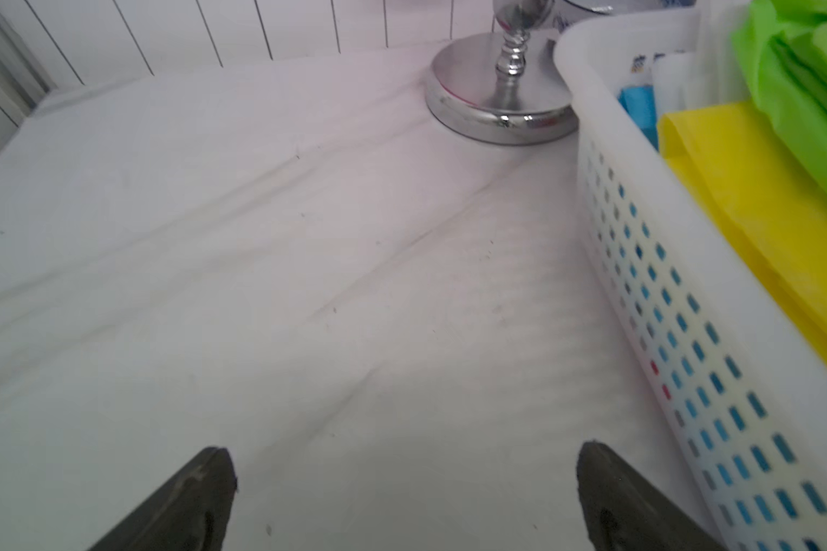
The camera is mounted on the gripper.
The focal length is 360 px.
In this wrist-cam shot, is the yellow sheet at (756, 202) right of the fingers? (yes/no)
Yes
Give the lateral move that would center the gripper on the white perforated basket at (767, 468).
4.4 inches right to line up with the white perforated basket at (767, 468).
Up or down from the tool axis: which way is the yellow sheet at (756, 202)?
In the gripper frame, the vertical direction toward the yellow sheet at (756, 202) is up.
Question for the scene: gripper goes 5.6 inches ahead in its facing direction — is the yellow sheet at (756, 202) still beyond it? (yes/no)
No
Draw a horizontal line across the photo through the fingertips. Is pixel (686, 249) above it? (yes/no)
Yes.
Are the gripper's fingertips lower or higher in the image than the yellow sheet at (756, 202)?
In the image, the gripper's fingertips appear lower than the yellow sheet at (756, 202).
